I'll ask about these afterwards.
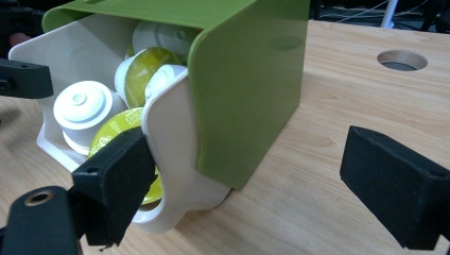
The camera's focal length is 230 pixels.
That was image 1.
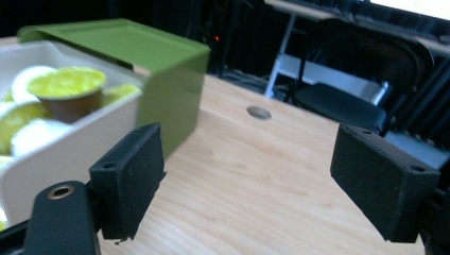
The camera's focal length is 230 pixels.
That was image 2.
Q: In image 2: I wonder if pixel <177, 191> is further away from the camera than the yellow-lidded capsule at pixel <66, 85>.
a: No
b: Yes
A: b
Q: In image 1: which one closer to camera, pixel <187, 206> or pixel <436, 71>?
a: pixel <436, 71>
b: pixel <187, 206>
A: b
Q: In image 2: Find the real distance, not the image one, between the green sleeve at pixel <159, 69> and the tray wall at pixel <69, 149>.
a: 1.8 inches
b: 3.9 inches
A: b
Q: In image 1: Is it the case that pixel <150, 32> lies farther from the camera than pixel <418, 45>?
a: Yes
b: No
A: b
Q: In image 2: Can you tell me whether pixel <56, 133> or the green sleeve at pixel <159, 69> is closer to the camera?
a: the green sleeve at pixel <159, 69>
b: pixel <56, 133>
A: b
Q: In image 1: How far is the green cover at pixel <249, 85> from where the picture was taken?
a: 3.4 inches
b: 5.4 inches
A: b
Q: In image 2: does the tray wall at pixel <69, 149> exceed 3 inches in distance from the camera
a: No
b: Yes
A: b
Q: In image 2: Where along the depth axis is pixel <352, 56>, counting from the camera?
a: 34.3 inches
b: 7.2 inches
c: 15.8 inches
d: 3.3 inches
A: a
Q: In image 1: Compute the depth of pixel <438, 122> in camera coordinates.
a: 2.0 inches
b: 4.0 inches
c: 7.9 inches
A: c
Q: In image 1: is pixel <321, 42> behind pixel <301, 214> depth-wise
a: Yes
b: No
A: a
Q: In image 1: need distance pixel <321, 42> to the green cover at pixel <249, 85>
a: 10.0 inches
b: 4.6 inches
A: a
